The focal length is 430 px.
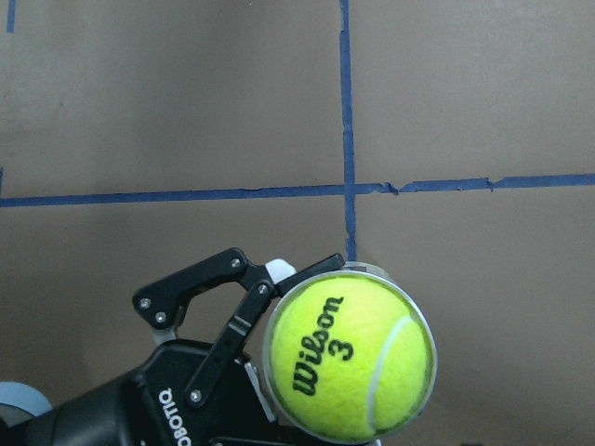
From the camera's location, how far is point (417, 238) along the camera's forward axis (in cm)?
39.6

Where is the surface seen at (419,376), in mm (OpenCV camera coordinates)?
(49, 63, 175)

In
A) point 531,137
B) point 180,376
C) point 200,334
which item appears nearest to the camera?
point 180,376

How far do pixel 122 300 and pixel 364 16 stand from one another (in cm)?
37.9

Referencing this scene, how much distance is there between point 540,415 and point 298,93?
0.364 metres

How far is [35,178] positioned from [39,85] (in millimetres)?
109

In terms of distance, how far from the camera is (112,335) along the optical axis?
0.441m

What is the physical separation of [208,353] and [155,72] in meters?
0.359

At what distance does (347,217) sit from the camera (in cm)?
41.0

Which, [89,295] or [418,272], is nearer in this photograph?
[418,272]

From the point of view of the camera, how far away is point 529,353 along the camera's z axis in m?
0.368

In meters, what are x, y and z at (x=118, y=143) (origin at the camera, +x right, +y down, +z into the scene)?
(-0.194, -0.084, 0.464)

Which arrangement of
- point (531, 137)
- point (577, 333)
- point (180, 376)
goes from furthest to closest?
point (531, 137) > point (577, 333) > point (180, 376)

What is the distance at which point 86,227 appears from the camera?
1.508ft

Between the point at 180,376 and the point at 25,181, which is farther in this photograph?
the point at 25,181

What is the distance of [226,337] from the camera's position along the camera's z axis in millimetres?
211

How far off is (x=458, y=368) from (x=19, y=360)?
0.445 metres

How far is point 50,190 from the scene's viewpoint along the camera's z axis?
47.3 cm

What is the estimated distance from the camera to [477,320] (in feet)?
1.243

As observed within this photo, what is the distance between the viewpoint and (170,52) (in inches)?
18.26

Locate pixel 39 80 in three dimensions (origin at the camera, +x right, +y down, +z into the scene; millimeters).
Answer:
(-297, -162, 491)

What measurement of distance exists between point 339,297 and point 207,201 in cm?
28.2

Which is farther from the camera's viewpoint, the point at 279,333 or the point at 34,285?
the point at 34,285
